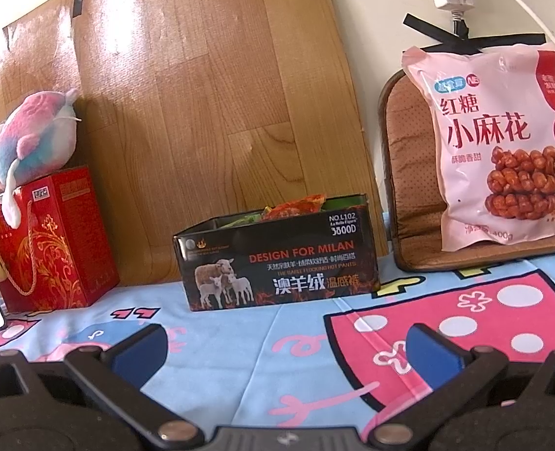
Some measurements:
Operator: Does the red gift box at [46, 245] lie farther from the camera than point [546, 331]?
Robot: Yes
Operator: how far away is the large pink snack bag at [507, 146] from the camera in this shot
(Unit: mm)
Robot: It's roughly 317 millimeters from the lens.
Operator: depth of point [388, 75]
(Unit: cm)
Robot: Around 43 centimeters.
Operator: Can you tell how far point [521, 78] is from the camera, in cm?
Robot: Roughly 32 centimeters.
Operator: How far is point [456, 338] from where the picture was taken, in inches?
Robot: That's 8 inches.
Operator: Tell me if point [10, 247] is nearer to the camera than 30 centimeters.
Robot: No
